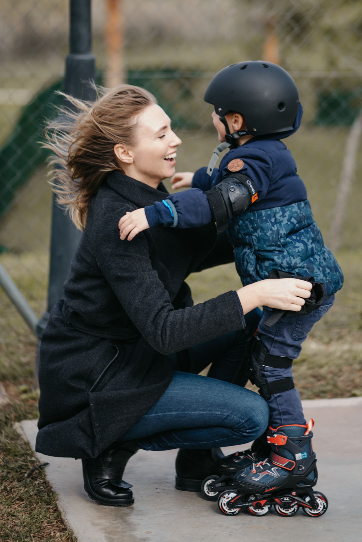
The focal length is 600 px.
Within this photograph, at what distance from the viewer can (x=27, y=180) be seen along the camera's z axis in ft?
22.1

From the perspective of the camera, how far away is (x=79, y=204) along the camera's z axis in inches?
88.7

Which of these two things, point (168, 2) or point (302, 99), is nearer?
point (302, 99)

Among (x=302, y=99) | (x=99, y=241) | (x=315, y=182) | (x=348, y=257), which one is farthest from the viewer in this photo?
(x=315, y=182)

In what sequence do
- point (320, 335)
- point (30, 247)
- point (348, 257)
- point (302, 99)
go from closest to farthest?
point (320, 335)
point (348, 257)
point (30, 247)
point (302, 99)

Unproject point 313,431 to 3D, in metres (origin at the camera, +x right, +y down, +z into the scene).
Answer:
(0.61, 0.74, 2.79)

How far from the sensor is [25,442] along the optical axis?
2660 mm

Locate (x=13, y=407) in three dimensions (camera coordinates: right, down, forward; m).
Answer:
(-0.85, 0.70, 3.06)

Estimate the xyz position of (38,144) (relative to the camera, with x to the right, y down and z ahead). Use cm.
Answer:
(-138, -123, 586)

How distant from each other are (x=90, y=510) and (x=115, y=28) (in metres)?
6.89

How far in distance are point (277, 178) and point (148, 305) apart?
625mm

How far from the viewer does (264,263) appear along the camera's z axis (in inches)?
82.2

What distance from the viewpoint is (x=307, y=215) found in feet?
7.02

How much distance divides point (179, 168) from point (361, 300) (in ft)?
12.5

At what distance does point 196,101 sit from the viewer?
729 cm

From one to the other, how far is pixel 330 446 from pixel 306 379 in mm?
855

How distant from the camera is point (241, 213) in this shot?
212cm

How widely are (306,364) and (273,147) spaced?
1.91 metres

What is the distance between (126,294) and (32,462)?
1.00 meters

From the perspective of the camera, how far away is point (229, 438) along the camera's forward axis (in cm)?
208

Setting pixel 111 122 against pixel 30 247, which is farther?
pixel 30 247

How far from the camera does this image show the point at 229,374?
7.98 feet

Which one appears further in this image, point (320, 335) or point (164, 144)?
point (320, 335)
